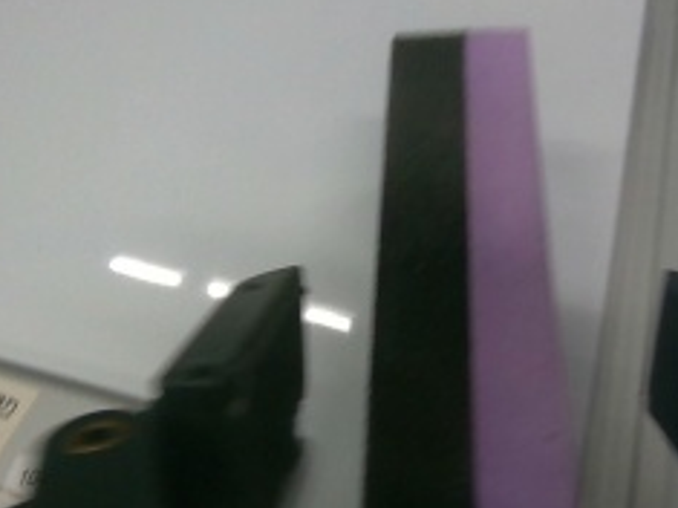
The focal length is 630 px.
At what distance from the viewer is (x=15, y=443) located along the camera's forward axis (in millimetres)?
139

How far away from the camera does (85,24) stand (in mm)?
227

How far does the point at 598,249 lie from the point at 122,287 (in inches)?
4.86

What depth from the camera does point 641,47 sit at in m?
0.19

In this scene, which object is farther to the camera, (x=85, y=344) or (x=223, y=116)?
(x=223, y=116)

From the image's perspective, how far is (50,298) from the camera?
0.557 ft

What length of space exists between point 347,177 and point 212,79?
0.196ft

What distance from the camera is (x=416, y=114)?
4.65 inches

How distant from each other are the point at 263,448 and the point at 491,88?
0.260 feet

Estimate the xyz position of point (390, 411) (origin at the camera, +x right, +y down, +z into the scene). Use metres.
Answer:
(0.008, 0.022, 0.088)

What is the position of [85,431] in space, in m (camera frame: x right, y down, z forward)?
(-0.027, 0.019, 0.069)

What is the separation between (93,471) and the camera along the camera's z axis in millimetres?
63

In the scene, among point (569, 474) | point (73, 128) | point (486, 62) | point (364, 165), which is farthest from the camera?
point (73, 128)

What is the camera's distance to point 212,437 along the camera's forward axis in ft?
0.23

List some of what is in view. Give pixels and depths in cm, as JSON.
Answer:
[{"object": "black-and-purple eraser", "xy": [471, 327], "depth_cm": 9.3}]

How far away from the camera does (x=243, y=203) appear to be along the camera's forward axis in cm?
17.8

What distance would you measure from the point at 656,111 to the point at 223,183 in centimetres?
12.8

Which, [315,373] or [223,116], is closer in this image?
[315,373]
